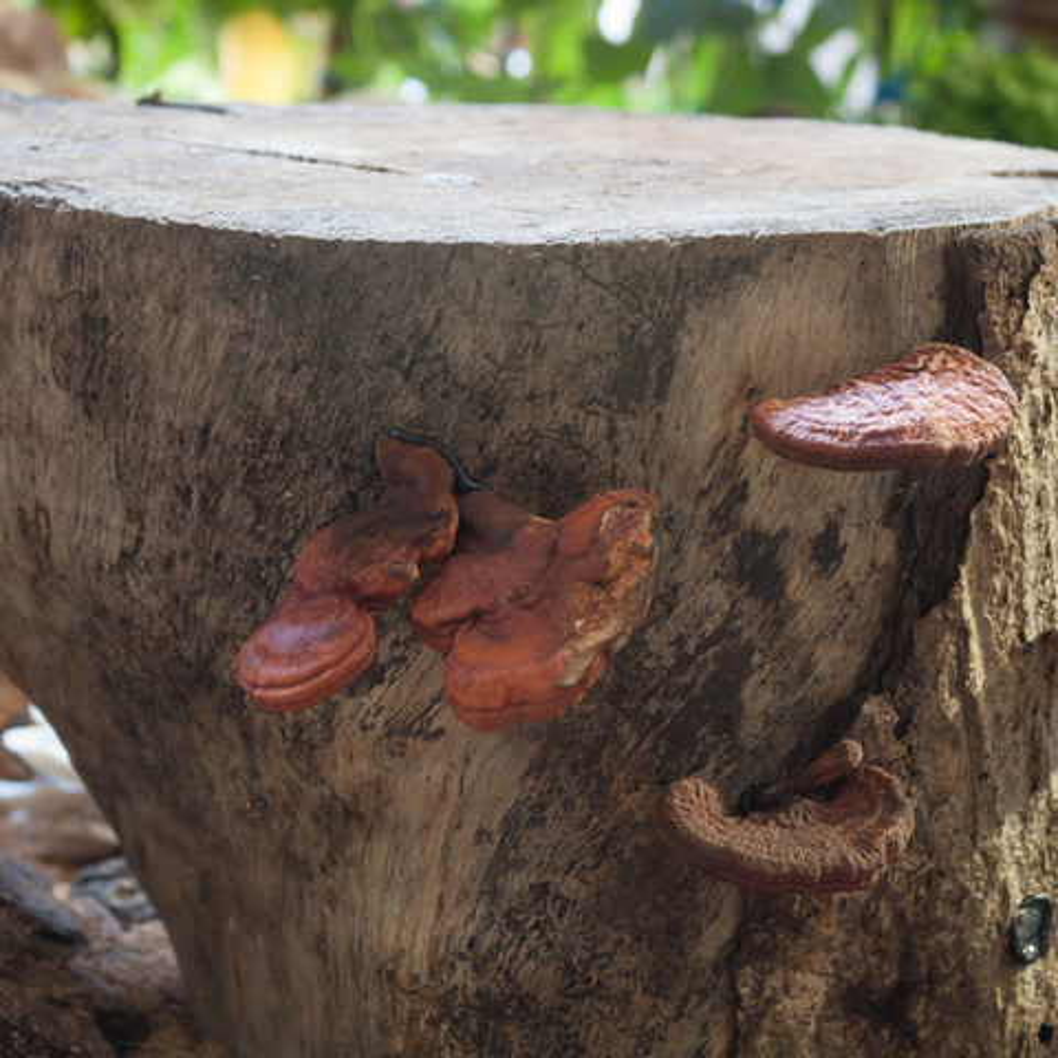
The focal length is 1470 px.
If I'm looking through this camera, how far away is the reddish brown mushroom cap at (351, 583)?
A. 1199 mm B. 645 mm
B
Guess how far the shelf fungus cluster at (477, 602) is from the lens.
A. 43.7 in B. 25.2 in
B
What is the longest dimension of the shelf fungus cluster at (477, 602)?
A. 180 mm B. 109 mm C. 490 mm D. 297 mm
A
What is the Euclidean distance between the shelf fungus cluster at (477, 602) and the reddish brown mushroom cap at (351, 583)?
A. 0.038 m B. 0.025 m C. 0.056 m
C
